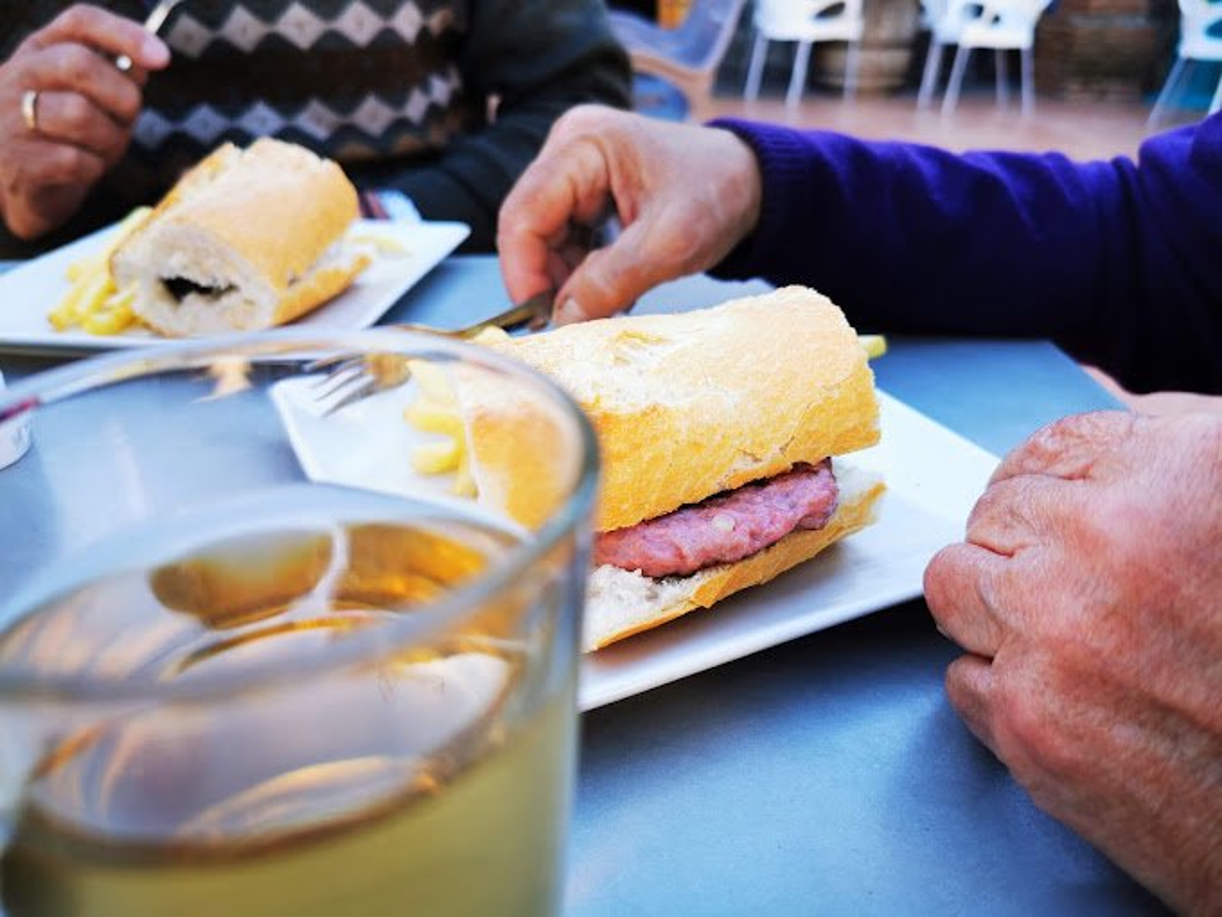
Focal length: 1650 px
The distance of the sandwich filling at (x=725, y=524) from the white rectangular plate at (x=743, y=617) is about 1.7 inches.
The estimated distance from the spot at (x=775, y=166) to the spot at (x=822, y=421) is 12.8 inches.
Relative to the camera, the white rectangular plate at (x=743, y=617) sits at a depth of 26.4 inches.
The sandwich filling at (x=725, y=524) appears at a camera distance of 27.3 inches.
